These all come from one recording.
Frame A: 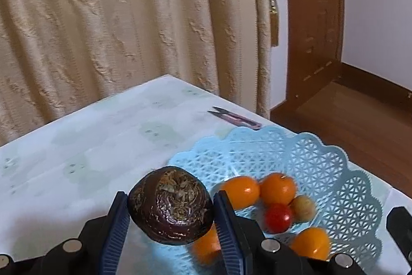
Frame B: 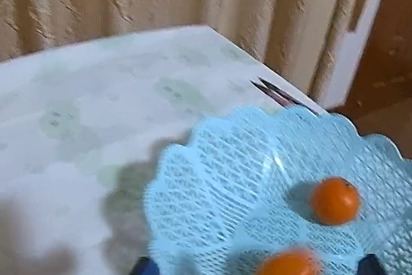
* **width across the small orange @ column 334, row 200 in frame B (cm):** 4
